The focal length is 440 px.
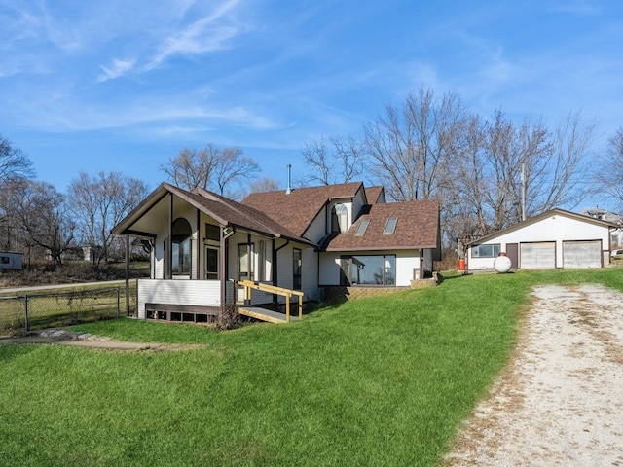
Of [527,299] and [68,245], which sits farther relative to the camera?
[68,245]

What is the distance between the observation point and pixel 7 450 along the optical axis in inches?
219

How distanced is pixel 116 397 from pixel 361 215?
1721 cm

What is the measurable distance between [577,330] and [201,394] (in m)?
8.67

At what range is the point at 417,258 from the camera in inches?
756

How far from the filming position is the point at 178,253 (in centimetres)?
1641

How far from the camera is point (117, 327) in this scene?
42.3ft

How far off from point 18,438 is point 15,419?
80cm

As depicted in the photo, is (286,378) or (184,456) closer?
(184,456)

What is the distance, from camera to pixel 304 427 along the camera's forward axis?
5879mm

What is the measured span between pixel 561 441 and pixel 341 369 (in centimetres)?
366

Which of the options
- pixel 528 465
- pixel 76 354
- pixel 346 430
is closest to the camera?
pixel 528 465

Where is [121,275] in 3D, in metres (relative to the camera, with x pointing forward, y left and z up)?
(41.38, 17.95, -3.99)

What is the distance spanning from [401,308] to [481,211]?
85.0ft

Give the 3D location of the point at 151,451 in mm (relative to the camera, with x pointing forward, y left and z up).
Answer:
(5422, 1979, -2700)

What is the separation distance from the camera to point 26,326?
40.6ft

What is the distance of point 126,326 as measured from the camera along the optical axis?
13.1 meters

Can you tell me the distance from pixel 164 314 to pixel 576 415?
510 inches

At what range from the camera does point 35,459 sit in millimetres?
5320

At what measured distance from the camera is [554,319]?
11344 millimetres

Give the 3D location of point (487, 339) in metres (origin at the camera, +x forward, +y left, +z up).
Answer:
(9.92, -3.97, -2.39)

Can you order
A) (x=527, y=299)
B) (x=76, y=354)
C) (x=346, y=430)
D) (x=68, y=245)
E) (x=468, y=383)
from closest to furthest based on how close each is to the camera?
(x=346, y=430) < (x=468, y=383) < (x=76, y=354) < (x=527, y=299) < (x=68, y=245)

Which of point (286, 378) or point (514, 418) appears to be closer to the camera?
point (514, 418)
